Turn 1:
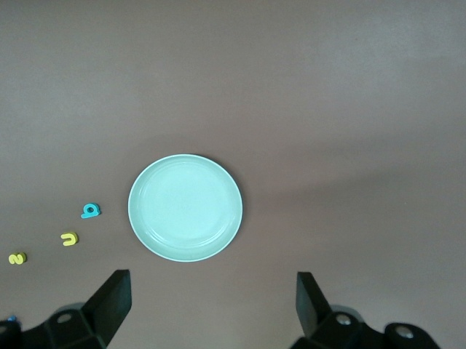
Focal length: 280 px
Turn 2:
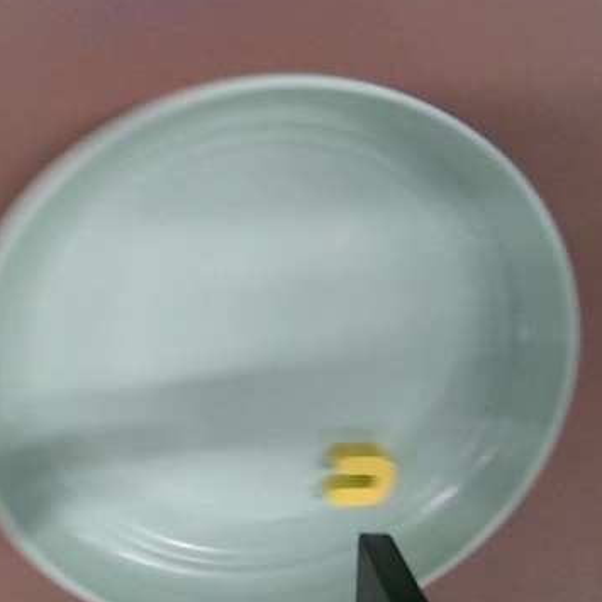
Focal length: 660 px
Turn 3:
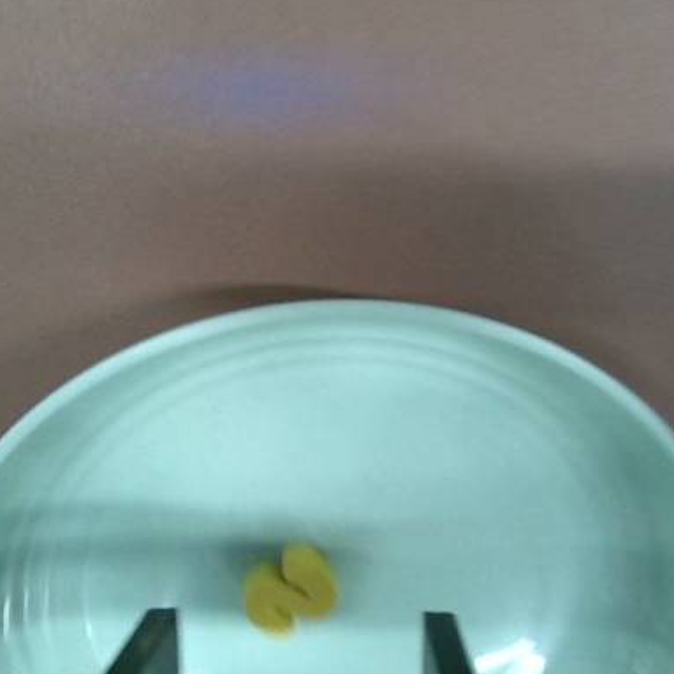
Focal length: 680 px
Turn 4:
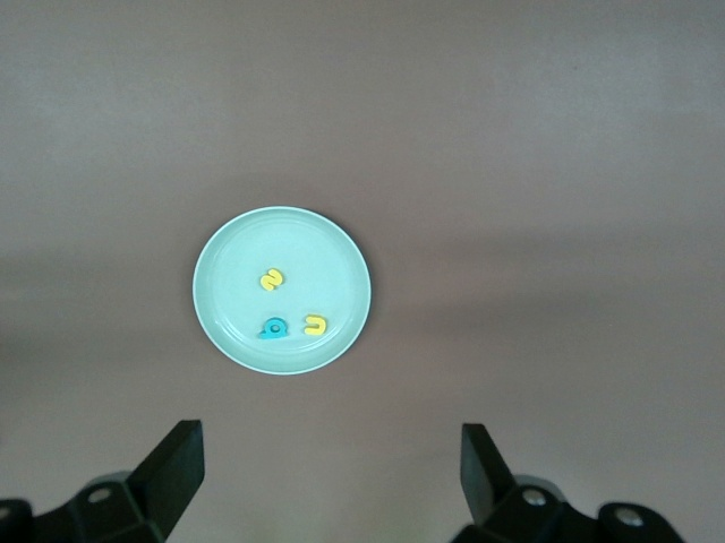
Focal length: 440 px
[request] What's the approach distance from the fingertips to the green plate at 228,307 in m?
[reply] Moving straight along its axis, the tool tip reaches the level of the green plate at 228,307 after 0.351 m.
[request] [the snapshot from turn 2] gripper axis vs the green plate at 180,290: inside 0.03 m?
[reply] No.
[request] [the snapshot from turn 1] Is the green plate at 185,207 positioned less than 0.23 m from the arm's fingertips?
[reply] No.
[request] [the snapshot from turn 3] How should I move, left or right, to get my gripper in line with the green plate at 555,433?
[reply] Aligning the TCP with the green plate at 555,433 requires a shift to the right.
